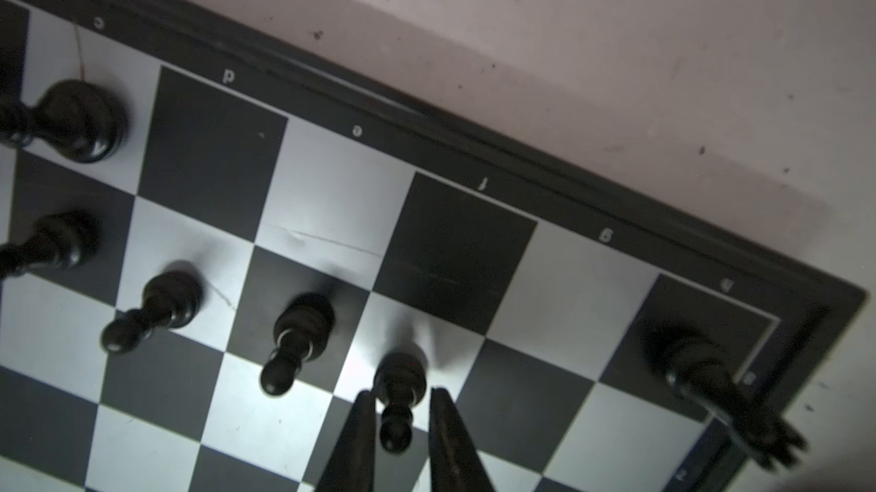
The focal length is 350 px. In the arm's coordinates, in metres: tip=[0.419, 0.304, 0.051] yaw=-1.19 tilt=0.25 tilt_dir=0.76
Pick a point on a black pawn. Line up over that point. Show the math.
Black pawn: pixel (399, 381)
Spot straight below the gripper: (397, 409)
Gap right in the picture ~ 0.000 m
Gap up in the picture ~ 0.003 m
Picture right, in the arm's axes = (cos(yaw), sin(yaw)) = (cos(-1.19), sin(-1.19)) = (0.372, -0.928)
Picture up, in the arm's axes = (-sin(yaw), cos(yaw)) = (0.928, 0.372)
Move = gap right * picture right + gap up * picture up = 0.000 * (0.372, -0.928) + 0.003 * (0.928, 0.372) = (0.003, 0.001) m
Target = tip + move = (0.419, 0.304) + (0.003, 0.001) = (0.422, 0.305) m
Distance to move = sqrt(0.003**2 + 0.001**2) = 0.003 m
Lined up before the move (within 0.02 m)? 0.003 < 0.02, so yes
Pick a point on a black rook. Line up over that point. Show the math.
Black rook: pixel (698, 365)
Spot straight below the gripper: (397, 409)
Gap right in the picture ~ 0.080 m
Gap up in the picture ~ 0.011 m
Picture right, in the arm's axes = (cos(yaw), sin(yaw)) = (cos(-1.19), sin(-1.19)) = (0.372, -0.928)
Picture up, in the arm's axes = (-sin(yaw), cos(yaw)) = (0.928, 0.372)
Move = gap right * picture right + gap up * picture up = 0.080 * (0.372, -0.928) + 0.011 * (0.928, 0.372) = (0.040, -0.070) m
Target = tip + move = (0.419, 0.304) + (0.040, -0.070) = (0.459, 0.234) m
Distance to move = sqrt(0.040**2 + (-0.070)**2) = 0.081 m
Lined up before the move (within 0.02 m)? 0.081 >= 0.02, so no
